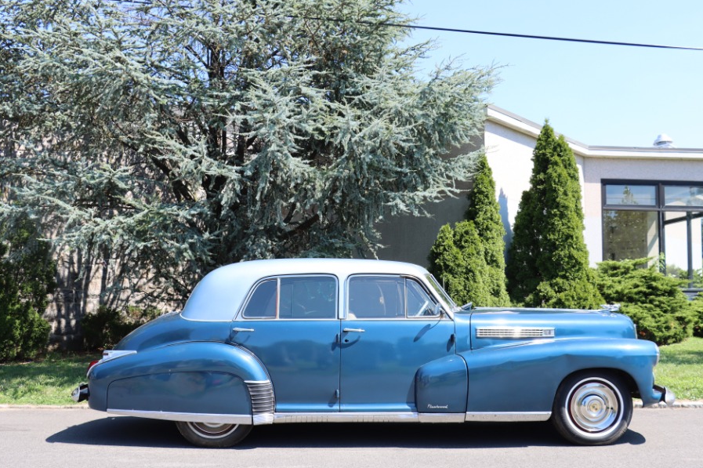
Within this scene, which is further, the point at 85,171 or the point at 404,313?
the point at 85,171

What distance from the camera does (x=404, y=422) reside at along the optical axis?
719cm

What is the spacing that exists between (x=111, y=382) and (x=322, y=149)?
5685 millimetres

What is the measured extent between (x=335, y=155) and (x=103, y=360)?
216 inches

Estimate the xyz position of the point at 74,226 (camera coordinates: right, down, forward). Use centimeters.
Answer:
(-413, -10, 976)

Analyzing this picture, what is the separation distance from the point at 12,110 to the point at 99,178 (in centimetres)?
225

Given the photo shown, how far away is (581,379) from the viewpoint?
591cm

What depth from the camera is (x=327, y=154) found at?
35.2 ft

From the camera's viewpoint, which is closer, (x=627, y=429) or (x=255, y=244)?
(x=627, y=429)

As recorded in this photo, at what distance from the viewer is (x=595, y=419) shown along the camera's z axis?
5.94m

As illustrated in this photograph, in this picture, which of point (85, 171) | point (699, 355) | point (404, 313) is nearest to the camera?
point (404, 313)

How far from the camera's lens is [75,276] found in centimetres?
1379

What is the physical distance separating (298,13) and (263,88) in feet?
4.80

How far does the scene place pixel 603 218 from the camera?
15594mm

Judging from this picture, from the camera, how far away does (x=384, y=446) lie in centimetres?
608

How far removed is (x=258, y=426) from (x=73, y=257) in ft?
27.9

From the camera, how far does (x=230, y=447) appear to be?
6.05m

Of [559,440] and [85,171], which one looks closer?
[559,440]

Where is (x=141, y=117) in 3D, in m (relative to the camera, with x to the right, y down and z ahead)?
(-3.20, -1.77, 9.97)

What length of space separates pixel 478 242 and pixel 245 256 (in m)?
4.57

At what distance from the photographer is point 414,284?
624 centimetres

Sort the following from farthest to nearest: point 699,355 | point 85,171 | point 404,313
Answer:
point 699,355
point 85,171
point 404,313

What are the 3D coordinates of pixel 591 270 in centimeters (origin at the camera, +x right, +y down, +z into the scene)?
(473, 73, 1276)
